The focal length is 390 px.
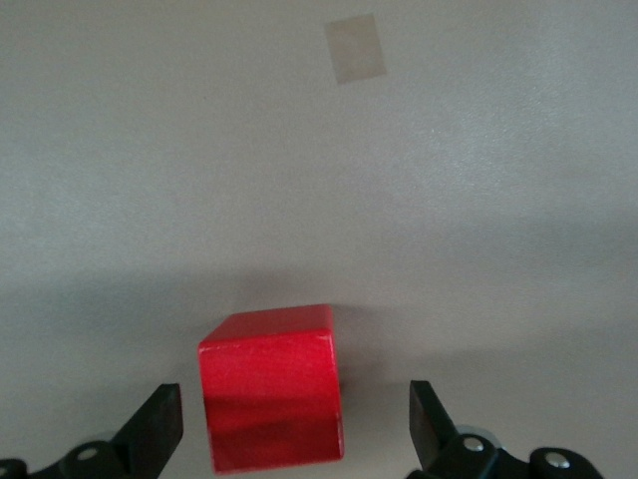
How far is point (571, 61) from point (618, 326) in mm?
127

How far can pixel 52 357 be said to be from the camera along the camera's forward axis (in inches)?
7.19

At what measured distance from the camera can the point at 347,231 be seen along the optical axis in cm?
18.0

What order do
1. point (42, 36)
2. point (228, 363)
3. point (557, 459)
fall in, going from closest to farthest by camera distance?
point (557, 459) < point (228, 363) < point (42, 36)

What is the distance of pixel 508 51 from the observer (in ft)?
0.58

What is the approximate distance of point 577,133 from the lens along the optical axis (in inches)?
7.03

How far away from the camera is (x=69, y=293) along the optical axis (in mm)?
181

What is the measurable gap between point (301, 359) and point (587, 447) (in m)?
0.15

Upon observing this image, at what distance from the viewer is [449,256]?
0.594 feet

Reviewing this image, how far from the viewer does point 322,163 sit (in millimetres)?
179

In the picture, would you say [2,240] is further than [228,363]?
Yes

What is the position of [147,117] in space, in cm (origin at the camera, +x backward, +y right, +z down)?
(-17.8, -8.1, -5.9)

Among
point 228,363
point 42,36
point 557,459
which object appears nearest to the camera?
point 557,459

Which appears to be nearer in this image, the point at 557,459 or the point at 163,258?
the point at 557,459

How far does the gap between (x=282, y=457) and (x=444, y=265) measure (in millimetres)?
107

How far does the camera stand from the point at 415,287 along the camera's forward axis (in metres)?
0.18

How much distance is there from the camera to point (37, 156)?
178 millimetres

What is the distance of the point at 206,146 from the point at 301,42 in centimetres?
6.5

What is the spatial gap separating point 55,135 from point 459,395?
0.23 meters

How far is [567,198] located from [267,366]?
156 mm

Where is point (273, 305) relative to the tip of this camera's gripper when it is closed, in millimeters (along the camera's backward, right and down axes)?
(-18, -12, -33)

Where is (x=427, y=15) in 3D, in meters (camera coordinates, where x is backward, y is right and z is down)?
(-0.176, 0.048, -0.105)

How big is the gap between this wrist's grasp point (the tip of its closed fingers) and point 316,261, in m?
0.06

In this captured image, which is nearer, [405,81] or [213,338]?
[213,338]

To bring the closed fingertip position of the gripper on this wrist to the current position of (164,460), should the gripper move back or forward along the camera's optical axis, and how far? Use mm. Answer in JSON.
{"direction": "back", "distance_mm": 29}

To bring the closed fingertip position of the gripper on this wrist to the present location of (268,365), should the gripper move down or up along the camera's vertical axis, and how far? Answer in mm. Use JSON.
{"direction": "up", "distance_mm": 18}

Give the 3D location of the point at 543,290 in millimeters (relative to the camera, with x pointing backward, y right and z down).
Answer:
(-182, 105, 22)
